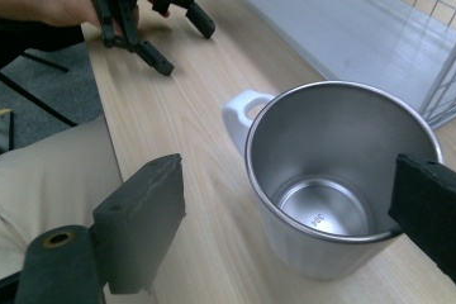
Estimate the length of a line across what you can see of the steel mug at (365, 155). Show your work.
Physical size ≈ 8.5 cm
Opposite edges: (258, 197), (431, 131)
Size in pixels = √((431 − 258)² + (197 − 131)²) = 185 px
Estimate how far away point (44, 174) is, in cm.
34.5
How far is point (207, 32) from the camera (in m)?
0.346
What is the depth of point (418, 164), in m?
0.083
